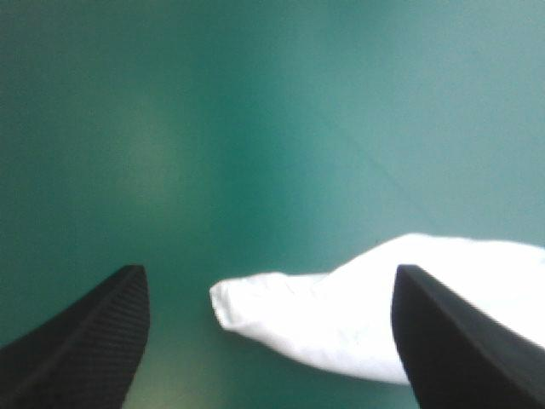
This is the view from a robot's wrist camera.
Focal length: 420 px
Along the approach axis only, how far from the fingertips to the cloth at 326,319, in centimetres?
9.4 centimetres.
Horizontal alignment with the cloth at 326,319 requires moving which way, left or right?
Right.
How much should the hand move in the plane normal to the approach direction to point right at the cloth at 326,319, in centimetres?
Right by 3.2 centimetres; down by 8.4 centimetres.
